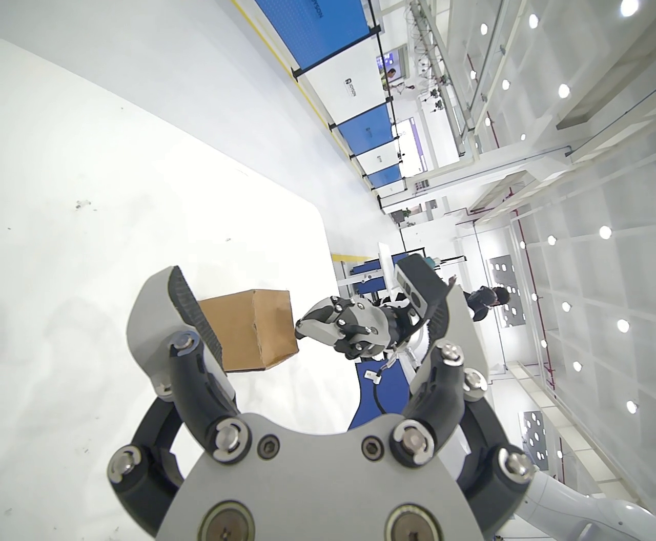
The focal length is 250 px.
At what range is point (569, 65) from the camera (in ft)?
11.046

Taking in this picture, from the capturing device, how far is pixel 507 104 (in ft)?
16.244

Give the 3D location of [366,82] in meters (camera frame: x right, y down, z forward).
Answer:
(0.717, -2.945, 3.589)

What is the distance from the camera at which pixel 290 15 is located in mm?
2392

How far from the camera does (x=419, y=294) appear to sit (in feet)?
0.811

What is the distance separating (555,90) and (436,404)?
252.01 inches

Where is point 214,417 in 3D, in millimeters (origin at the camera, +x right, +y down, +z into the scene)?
(-27, 37, 63)

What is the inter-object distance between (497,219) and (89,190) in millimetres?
7917

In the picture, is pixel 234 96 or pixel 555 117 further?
pixel 555 117

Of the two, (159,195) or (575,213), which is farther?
(575,213)

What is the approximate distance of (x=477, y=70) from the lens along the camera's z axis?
4.601 metres

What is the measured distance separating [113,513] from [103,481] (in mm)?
28

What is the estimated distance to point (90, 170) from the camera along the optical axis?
0.686ft

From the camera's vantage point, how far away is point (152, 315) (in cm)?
8.0

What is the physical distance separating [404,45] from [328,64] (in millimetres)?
2744

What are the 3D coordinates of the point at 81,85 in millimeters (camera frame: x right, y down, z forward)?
(-229, -185, 211)

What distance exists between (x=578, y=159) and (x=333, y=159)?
473.2 cm

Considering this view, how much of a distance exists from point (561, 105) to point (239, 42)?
17.647 feet

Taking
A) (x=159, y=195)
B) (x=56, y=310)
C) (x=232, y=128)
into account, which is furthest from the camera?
(x=232, y=128)

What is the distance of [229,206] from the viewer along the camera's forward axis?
0.379 meters

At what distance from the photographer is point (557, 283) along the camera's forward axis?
16.917ft

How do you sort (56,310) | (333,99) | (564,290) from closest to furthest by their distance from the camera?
(56,310), (333,99), (564,290)

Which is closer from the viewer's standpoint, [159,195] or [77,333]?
[77,333]
